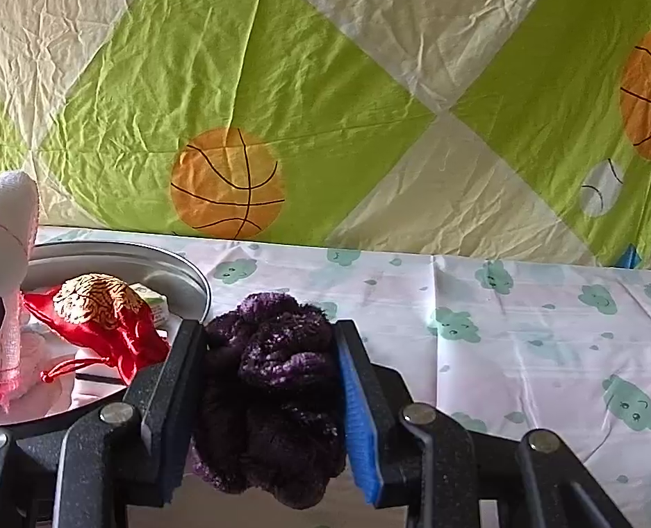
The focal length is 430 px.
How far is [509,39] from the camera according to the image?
374 mm

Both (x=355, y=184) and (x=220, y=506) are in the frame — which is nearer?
(x=220, y=506)

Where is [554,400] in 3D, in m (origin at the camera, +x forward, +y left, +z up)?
(0.253, -0.160, -0.096)

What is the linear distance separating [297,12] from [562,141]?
0.33m

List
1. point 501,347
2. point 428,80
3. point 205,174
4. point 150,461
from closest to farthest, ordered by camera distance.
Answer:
point 150,461
point 501,347
point 428,80
point 205,174

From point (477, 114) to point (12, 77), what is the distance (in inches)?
25.20

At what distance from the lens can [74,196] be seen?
1.755 ft

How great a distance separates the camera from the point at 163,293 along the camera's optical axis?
1.121 ft

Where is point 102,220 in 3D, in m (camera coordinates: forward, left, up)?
(0.550, 0.318, 0.058)

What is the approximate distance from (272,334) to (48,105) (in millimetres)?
570

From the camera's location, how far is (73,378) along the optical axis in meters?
0.24

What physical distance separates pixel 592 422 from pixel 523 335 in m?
0.11

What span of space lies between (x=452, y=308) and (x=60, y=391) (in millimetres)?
326

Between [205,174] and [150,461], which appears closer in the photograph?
[150,461]

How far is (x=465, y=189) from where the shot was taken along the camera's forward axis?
467mm

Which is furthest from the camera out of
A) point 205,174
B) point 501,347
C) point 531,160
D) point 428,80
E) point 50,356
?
point 205,174

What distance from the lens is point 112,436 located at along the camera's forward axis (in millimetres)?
68

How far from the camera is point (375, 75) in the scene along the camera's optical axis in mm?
410

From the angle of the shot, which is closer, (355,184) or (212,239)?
(355,184)

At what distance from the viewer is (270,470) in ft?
0.32

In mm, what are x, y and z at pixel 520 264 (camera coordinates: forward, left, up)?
(461, -227, -4)

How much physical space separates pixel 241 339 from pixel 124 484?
53 mm

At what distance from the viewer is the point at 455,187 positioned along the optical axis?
18.40 inches
